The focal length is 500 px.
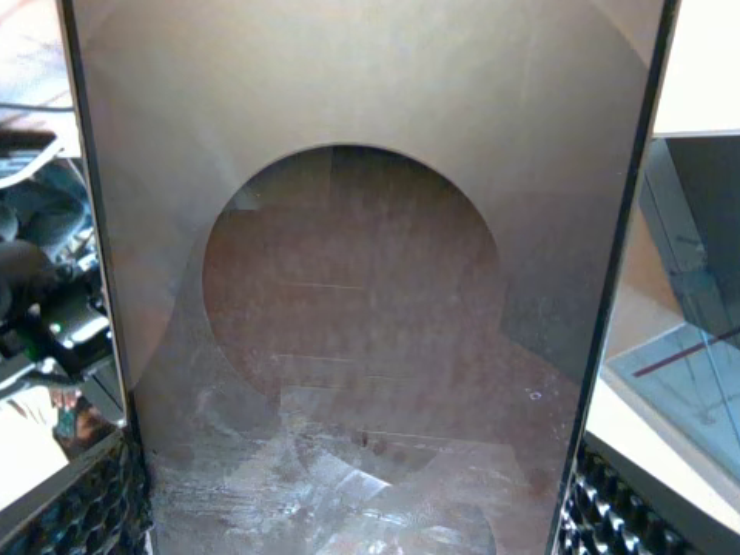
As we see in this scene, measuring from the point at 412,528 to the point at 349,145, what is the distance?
2.86 inches

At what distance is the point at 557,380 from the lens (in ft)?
0.284

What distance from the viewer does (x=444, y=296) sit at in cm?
8.2

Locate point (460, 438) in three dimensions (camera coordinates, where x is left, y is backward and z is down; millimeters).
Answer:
(-16, -91, 29)

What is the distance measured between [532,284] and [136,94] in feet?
0.219

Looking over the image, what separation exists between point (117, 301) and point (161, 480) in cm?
3.5

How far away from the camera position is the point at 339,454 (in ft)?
0.301

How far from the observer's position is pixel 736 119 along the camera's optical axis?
0.626 meters

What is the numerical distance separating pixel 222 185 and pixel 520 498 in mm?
77

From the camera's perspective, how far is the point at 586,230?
7.8 cm

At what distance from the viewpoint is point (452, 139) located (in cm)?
7.3

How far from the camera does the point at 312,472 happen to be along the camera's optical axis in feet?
0.304

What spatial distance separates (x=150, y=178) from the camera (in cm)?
7.6

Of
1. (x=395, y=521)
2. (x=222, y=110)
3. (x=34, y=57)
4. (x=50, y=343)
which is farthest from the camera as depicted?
(x=50, y=343)

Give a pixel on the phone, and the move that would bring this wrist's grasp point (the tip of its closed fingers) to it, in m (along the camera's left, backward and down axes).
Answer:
(363, 309), offset (-0.001, 0.012, -0.029)

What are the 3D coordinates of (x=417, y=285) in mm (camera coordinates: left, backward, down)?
(-8, -82, 1)

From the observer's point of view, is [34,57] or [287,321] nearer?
[287,321]
